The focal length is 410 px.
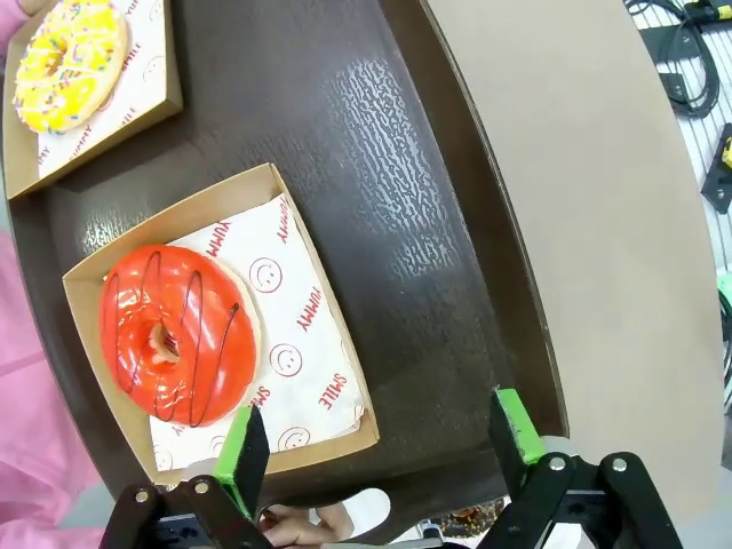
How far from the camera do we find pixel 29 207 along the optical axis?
195 mm

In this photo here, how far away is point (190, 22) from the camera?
187mm

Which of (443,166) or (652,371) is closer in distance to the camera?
(443,166)

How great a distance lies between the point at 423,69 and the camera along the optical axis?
17.6 cm

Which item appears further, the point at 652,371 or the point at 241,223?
the point at 652,371

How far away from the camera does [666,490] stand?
1.321 ft

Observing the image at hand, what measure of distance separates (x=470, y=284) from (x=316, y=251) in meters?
0.075

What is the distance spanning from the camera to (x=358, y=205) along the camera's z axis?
19.3 centimetres

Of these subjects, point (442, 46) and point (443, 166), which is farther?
point (443, 166)

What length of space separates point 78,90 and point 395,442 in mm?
262

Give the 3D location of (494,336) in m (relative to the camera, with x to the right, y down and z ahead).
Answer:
(0.063, 0.028, 0.195)

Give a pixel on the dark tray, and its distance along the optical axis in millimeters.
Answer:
[389, 195], 191 millimeters

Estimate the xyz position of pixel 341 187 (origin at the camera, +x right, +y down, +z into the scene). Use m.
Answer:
(-0.011, -0.044, 0.193)

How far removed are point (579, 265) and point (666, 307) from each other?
129 mm

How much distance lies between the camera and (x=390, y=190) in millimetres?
191

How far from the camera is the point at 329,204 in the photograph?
0.194 metres

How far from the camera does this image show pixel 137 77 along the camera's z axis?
186 millimetres

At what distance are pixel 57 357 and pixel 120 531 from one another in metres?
0.183
